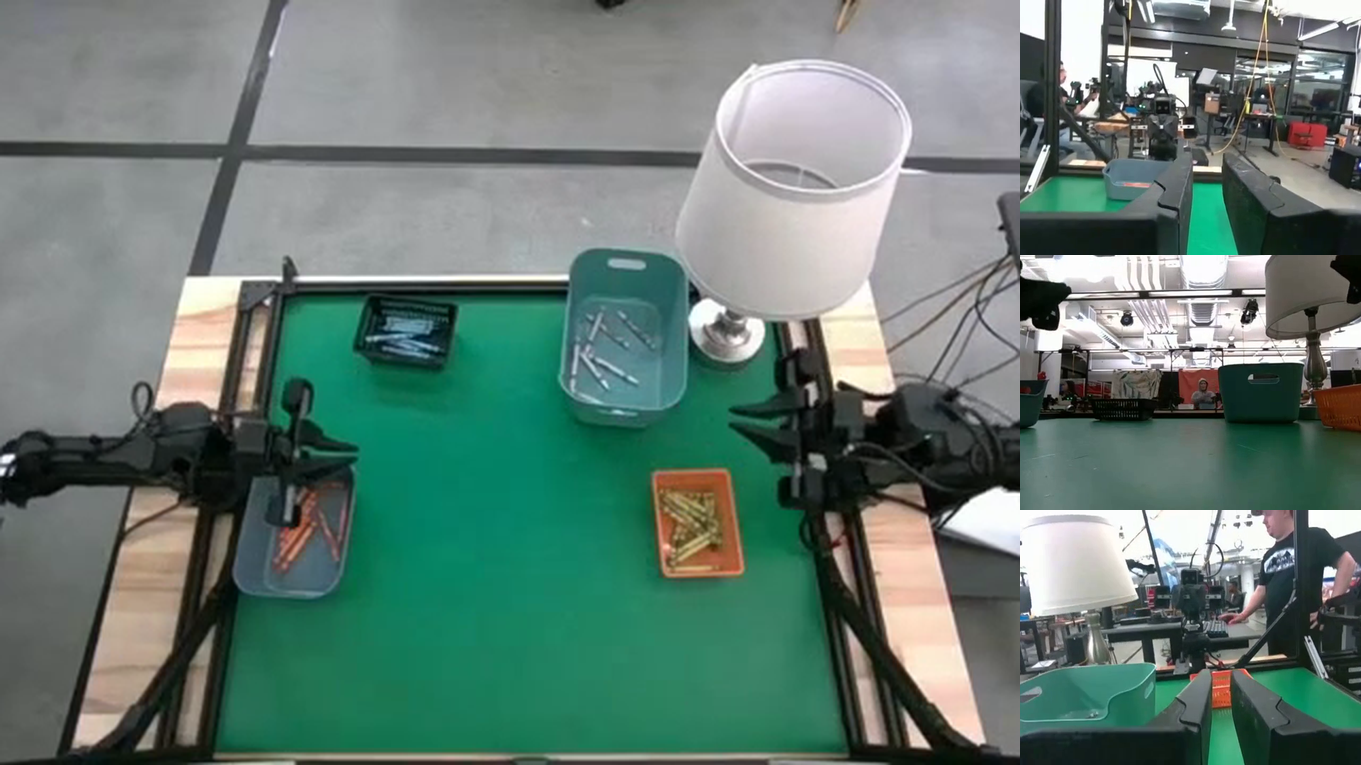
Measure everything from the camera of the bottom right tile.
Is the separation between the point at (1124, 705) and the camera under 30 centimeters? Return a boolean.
false
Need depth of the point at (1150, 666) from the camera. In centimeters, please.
about 54.7 centimeters
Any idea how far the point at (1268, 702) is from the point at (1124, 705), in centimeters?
about 37.3 centimeters
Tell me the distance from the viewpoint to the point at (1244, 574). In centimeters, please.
about 447.5 centimeters
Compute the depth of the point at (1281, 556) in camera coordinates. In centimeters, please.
about 99.2 centimeters
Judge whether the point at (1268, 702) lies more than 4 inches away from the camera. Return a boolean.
false
